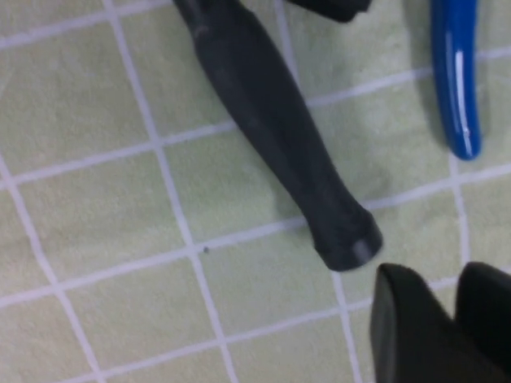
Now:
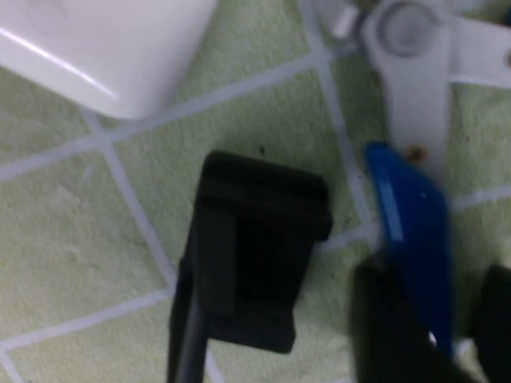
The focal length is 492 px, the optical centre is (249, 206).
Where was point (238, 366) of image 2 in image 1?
[309, 67]
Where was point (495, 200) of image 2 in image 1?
out of view
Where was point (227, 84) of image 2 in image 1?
out of view
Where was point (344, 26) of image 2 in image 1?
out of view
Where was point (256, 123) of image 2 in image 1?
out of view
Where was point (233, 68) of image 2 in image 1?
out of view
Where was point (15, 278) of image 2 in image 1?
out of view
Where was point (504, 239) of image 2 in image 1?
out of view
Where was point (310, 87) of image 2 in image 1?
out of view
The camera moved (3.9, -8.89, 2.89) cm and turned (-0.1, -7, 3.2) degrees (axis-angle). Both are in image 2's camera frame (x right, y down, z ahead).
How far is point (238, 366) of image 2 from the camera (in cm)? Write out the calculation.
Match in image 1: (309, 67)
Lens distortion: small
With the camera's turn undone = (309, 67) rotated by (0.1, 7, -3.2) degrees = (363, 58)
Disparity in y = 58 - 366 = -308 px
Pixels from centre = 58 - 206 = -148 px
Depth = (focal length * move down - pixels from centre * move ahead) / disparity = (492 * (-8.89) - (-148) * 2.89) / (-308) = (-4373.88 - (-427.72)) / (-308) = -3946.16 / (-308) = 12.8 cm
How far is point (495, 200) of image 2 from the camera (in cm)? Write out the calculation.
Match in image 1: out of view, so can't triangulate
Depth by eye ≈ 11.2 cm
